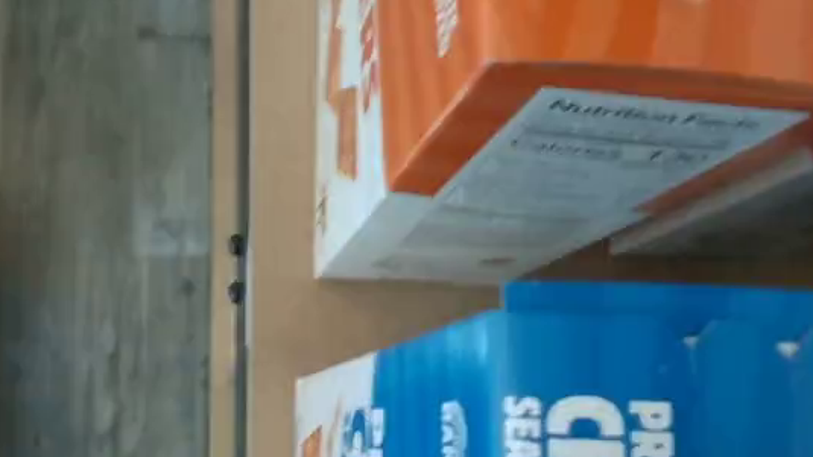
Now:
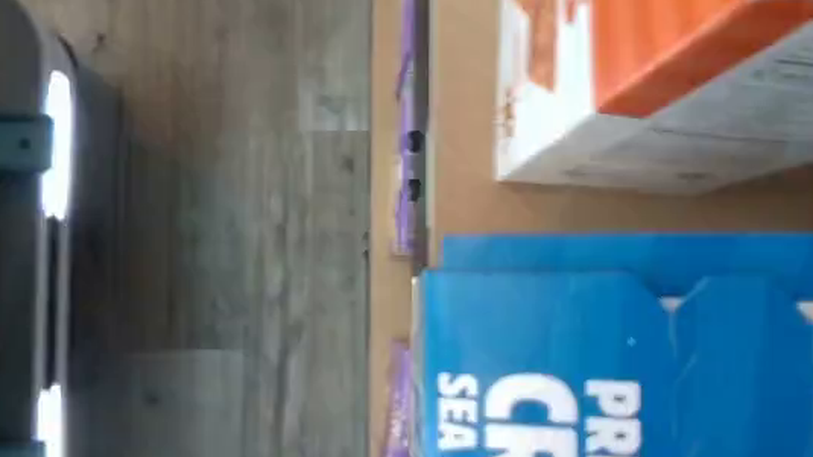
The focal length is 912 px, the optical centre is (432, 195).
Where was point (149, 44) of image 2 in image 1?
out of view
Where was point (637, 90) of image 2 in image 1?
[417, 165]
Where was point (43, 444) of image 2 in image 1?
out of view
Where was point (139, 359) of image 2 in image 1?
out of view
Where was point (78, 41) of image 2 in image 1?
out of view
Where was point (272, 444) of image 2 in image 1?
out of view
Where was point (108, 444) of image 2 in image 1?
out of view
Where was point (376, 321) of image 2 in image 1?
[215, 453]
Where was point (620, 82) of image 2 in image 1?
[404, 160]
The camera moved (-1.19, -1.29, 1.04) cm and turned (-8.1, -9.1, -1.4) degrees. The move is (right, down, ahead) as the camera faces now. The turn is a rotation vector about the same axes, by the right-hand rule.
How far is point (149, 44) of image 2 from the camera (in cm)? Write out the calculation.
Match in image 1: out of view, so can't triangulate
Depth ≈ 103.1 cm
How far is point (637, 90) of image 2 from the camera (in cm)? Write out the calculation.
Match in image 1: (417, 165)
Lens distortion: small
With the camera's turn undone = (417, 165) rotated by (8.1, 9.1, 1.4) degrees = (566, 35)
Parallax in x = 566 - 637 = -71 px
Pixels from centre = 566 - 432 = 134 px
Depth = (focal length · move right - pixels from centre · move ahead) / parallax = (912 · (-1.19) - 134 · 1.04) / (-71) = (-1085.28 - 139.36) / (-71) = -1224.64 / (-71) = 17.2 cm
